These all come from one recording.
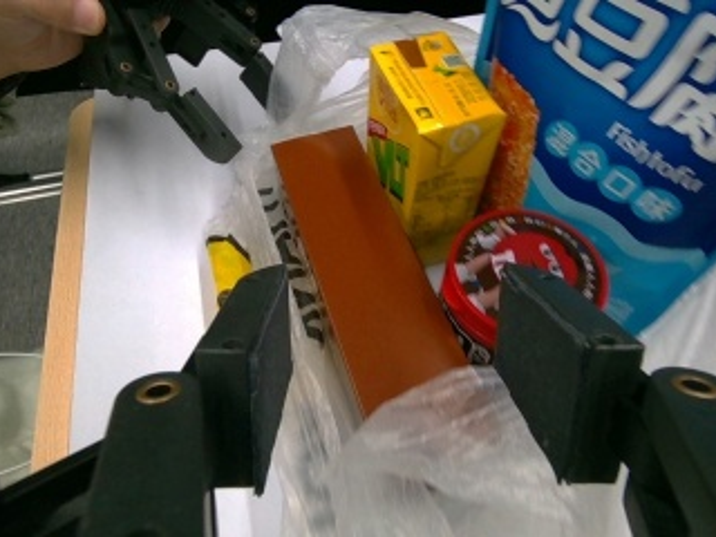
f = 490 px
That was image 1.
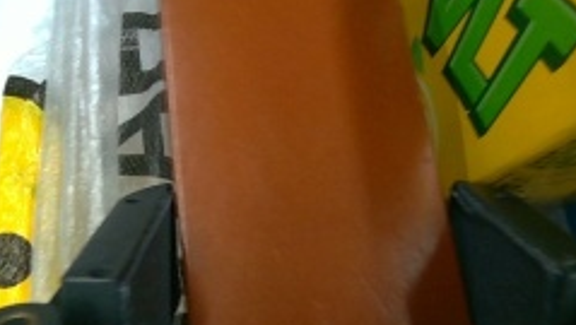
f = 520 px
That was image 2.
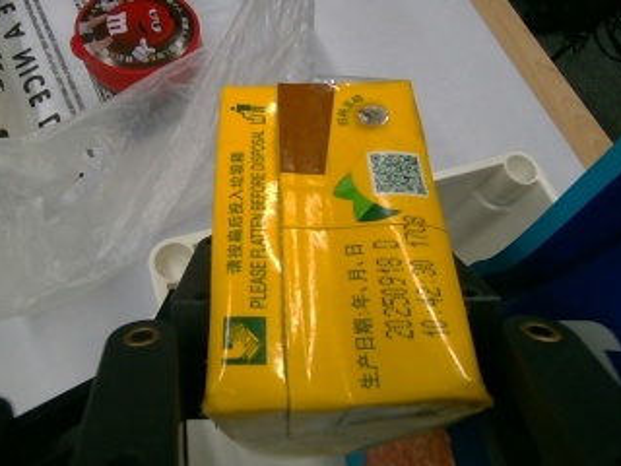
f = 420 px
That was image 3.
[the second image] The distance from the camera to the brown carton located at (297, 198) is 84 millimeters.
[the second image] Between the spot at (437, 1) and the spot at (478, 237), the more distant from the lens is the spot at (437, 1).
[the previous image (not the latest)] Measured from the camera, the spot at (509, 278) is 75 millimeters away.
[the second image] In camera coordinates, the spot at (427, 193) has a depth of 86 millimeters.
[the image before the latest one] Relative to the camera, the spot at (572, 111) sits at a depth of 74 millimeters.
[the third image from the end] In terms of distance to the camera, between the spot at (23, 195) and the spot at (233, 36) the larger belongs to the spot at (23, 195).
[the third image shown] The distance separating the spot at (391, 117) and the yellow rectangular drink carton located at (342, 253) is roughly 33 millimeters.
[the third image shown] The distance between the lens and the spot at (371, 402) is 66 millimeters.
